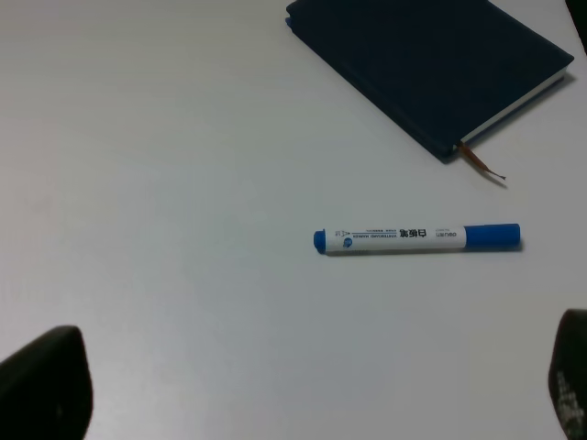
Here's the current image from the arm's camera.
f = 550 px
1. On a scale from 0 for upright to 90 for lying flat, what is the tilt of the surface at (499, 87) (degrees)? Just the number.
88
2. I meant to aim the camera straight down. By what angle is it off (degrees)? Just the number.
34
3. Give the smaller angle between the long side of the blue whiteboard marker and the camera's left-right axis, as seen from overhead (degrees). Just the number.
3
